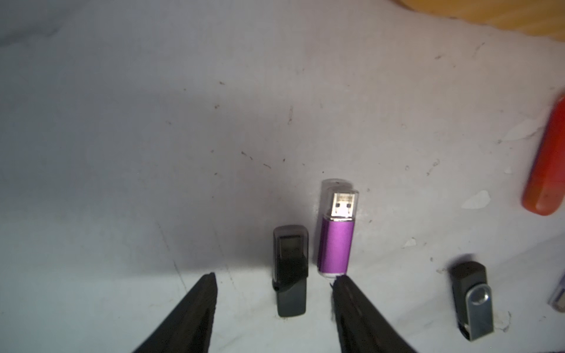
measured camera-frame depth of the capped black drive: 109mm
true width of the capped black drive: 19mm
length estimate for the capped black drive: 55mm
